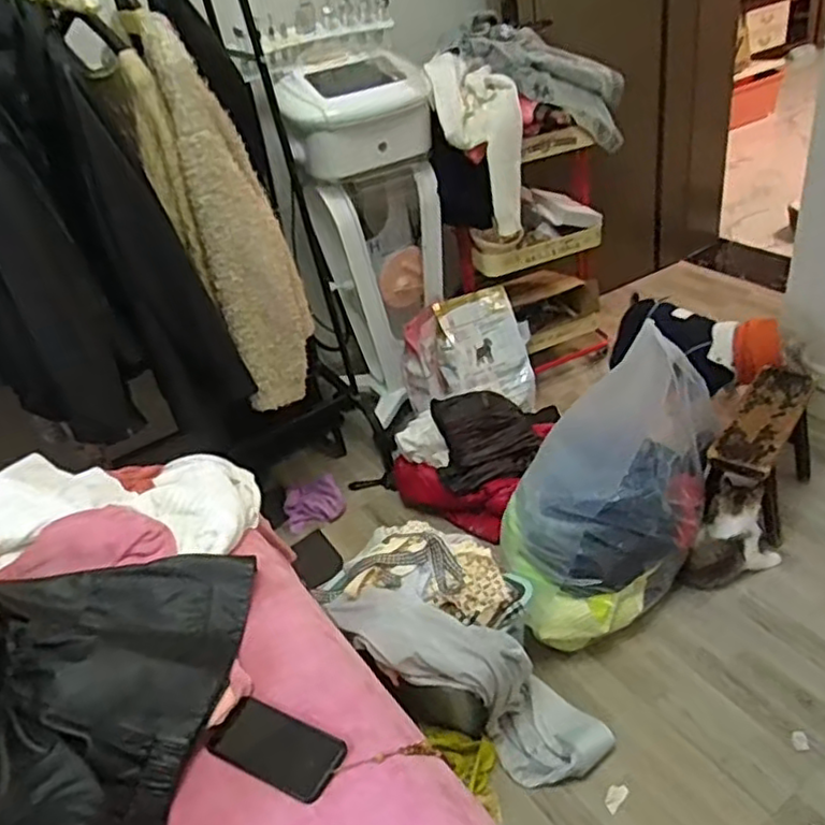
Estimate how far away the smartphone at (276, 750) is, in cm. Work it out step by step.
Edges: (224, 719), (332, 777)
True size parallel to the image plane ≈ 14.7 cm
Size in pixels = √((332 − 224)² + (777 − 719)²) = 123 px
Focal length ≈ 710 px
Distance = focal length × true size ÷ size in pixels = 710 × 14.7 ÷ 123 = 84.9 cm
